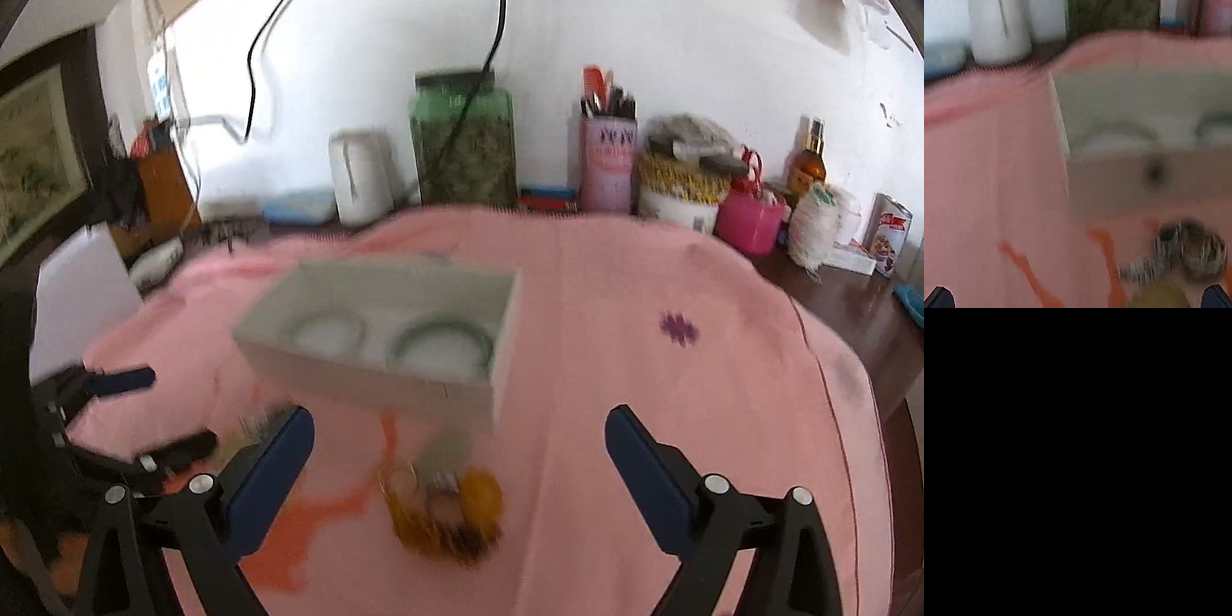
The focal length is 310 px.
Operator: depth from camera for the white kettle at 997,14
(Unit: inches)
Robot: 12.6 inches
Operator: Could you tell me how far apart the white kettle at 997,14 and the point at 1222,60 really are? (Unit: inches)
Robot: 10.8 inches
Operator: Give me the range from the camera to the point at 1085,244. (Unit: inches)
Robot: 6.3 inches
Operator: Given the point at 1182,262 and the point at 984,124, return the one closer to the camera.
Robot: the point at 1182,262
